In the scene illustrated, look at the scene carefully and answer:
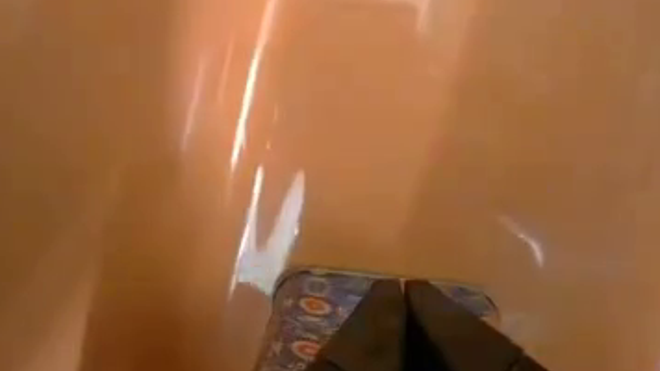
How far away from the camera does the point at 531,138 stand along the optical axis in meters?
0.163

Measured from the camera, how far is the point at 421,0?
0.516 ft

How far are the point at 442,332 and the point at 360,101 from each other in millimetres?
93

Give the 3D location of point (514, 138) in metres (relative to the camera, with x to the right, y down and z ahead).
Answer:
(0.051, -0.013, 0.163)

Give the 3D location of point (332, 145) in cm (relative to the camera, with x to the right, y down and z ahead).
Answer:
(0.1, -1.1, 16.5)

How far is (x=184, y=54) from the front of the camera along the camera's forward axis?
0.162 metres

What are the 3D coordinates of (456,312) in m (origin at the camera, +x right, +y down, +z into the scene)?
(0.019, 0.019, 0.088)

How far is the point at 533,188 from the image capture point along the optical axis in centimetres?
16.5

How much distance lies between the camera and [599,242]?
0.548 feet

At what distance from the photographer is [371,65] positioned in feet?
0.527

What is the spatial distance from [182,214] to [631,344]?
5.34 inches

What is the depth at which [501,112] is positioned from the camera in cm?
16.2

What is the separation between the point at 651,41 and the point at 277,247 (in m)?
0.116

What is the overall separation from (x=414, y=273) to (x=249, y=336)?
5.2 cm

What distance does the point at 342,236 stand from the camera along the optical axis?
0.558ft

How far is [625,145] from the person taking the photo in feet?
0.531

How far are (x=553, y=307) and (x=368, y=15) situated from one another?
0.321 feet
